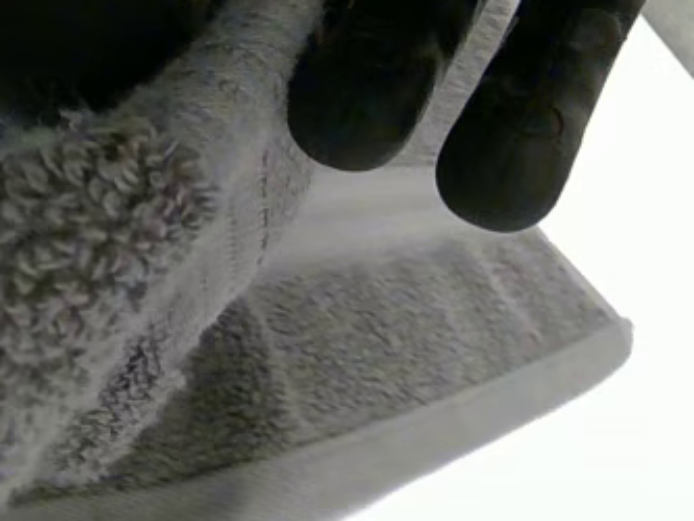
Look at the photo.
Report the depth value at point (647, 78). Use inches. ~24.1 in
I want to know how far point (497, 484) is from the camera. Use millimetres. ~306 mm
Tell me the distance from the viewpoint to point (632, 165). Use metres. ~0.514 m
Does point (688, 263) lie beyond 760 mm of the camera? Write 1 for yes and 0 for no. 0
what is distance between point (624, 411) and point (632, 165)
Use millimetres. ~194 mm
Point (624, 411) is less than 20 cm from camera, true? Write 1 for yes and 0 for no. 0
